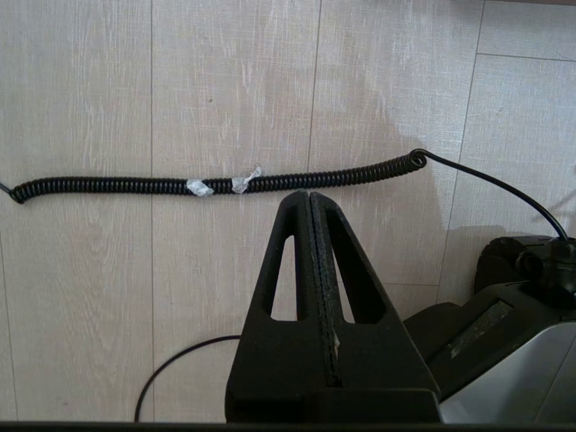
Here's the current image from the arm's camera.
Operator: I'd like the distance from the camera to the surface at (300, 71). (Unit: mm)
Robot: 418 millimeters
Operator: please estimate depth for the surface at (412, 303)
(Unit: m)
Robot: 0.497 meters
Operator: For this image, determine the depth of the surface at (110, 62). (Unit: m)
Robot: 0.403 meters
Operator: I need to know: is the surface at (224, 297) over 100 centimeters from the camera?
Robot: No
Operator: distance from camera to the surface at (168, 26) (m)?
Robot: 0.399 meters
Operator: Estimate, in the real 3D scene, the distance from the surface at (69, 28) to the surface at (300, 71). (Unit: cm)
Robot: 24.2 centimeters
